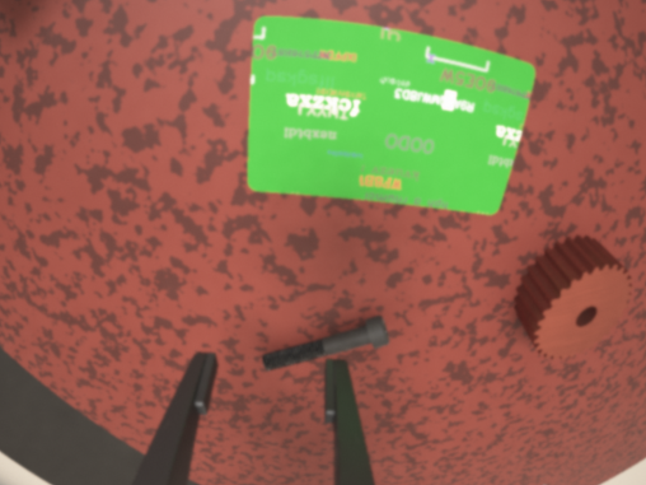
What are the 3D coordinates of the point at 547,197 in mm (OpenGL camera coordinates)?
(83, 17, -118)

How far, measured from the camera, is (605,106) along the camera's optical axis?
99 millimetres

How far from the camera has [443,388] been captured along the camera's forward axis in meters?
0.173

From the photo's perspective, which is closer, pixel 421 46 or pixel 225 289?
pixel 421 46

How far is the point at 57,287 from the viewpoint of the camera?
0.444ft

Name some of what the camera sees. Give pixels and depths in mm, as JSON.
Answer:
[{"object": "bolt", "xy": [329, 345], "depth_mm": 141}, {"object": "card", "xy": [382, 115], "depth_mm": 104}, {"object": "gear", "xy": [567, 293], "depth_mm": 114}]

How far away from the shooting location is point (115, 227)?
0.398 ft

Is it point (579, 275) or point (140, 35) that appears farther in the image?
point (579, 275)

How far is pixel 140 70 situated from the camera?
0.094 metres

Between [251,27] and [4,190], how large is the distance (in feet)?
0.386

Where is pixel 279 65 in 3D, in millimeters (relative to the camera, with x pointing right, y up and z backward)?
(-12, 50, -96)

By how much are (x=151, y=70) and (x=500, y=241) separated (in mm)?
132

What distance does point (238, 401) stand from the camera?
0.574 ft

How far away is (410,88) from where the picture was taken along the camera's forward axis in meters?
0.099

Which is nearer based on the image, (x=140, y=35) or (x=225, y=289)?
(x=140, y=35)

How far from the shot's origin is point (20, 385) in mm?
1600

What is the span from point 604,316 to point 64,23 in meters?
0.228

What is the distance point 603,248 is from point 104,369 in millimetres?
244
